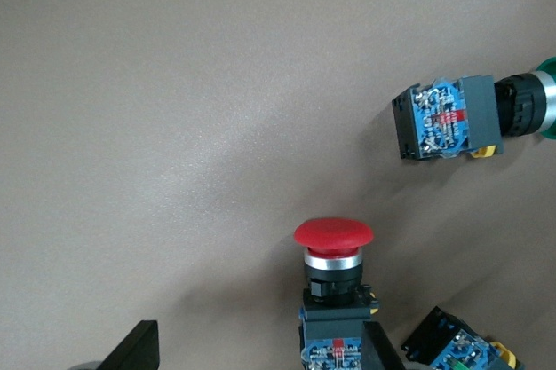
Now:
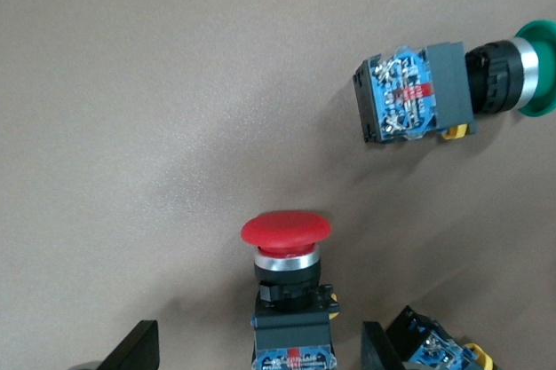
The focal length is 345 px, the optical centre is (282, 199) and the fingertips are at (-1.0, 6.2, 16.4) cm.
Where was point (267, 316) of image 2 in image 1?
[316, 310]
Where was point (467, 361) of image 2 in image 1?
[493, 356]
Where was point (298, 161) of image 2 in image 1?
[341, 174]
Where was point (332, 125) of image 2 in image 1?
[372, 143]
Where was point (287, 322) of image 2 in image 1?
[333, 316]
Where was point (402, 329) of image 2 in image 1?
[433, 326]
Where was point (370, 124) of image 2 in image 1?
[409, 144]
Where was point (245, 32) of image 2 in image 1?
[297, 60]
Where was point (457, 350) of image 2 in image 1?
[484, 345]
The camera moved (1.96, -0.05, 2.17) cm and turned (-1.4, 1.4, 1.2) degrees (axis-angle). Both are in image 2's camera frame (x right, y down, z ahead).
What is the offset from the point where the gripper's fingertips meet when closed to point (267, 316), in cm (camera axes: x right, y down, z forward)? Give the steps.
Match in image 1: (316, 310)
Lens distortion: small
Corrected for the turn = (316, 310) rotated by (1.4, -1.4, -1.2) degrees = (309, 300)
Shift in x = 309 − 267 = 42 px
Pixels from centre = 309 − 282 = 27 px
Depth = (focal length × move right − pixels from centre × move ahead) / shift = (345 × 1.96 − 27 × 2.17) / 42 = (676.2 − 58.59) / 42 = 617.61 / 42 = 14.7 cm
Right of the camera = (x − centre x) × depth / focal length = (267 − 282) × 14.7 / 345 = -0.6 cm
Down from the camera = (y − centre y) × depth / focal length = (316 − 199) × 14.7 / 345 = 5.0 cm
Offset = (right, down, depth) − fingertips = (-0.6, 5.0, 14.7) − (-1.0, 6.2, 16.4) = (0.4, -1.2, -1.7) cm
Between the fingers? maybe
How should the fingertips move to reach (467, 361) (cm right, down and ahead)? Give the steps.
Match in image 1: (493, 356)
Lens distortion: small
Corrected for the turn = (493, 356) rotated by (1.4, -1.4, -1.2) degrees = (483, 340)
Shift in y = 340 − 361 = -21 px
Pixels from centre = 340 − 199 = 141 px
Depth = (focal length × move down − pixels from centre × move ahead) / shift = (345 × (-0.05) − 141 × 2.17) / (-21) = (-17.25 − 305.97) / (-21) = -323.22 / (-21) = 15.4 cm
Right of the camera ≈ 8.4 cm
Down from the camera ≈ 7.3 cm
Offset = (right, down, depth) − fingertips = (8.4, 7.3, 15.4) − (-1.0, 6.2, 16.4) = (9.4, 1.1, -1.0) cm
Between the fingers? no
